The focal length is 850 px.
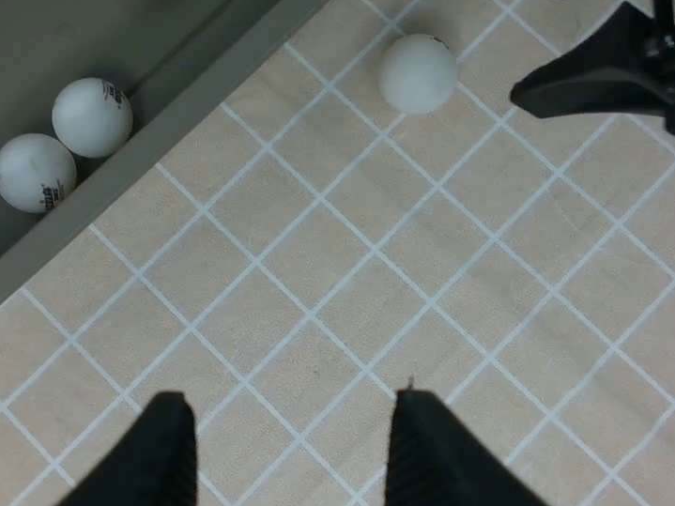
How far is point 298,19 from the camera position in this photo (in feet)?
1.21

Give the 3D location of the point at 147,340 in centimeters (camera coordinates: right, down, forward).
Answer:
(-9.8, 4.5, 43.2)

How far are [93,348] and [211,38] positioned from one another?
17.9cm

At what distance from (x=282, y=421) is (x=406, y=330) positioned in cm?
7.9

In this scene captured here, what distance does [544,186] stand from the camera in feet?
1.48

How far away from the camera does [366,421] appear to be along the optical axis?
0.43 m

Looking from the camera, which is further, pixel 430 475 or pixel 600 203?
pixel 600 203

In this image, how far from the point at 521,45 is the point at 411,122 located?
7.3cm

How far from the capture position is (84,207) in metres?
0.35

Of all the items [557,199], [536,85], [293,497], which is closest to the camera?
[536,85]

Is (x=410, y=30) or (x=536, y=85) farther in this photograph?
(x=410, y=30)

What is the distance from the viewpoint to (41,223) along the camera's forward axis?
34.6 centimetres

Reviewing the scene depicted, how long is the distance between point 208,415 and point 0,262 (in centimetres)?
27.1

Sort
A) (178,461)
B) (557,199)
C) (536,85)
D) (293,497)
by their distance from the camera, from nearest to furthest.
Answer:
(178,461) → (536,85) → (293,497) → (557,199)

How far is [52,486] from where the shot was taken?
0.42 metres

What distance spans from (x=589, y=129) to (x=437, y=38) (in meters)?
0.09

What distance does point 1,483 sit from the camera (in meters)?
0.42

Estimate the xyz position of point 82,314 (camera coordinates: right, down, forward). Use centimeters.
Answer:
(-13.3, 3.2, 43.3)

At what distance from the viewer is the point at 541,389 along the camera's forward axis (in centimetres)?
43.6

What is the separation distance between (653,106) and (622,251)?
14.3 centimetres

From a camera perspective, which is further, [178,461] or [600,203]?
[600,203]

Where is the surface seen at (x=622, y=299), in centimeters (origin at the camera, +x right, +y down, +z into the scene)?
(14.4, 2.4, 44.4)

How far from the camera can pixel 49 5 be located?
45.9 centimetres
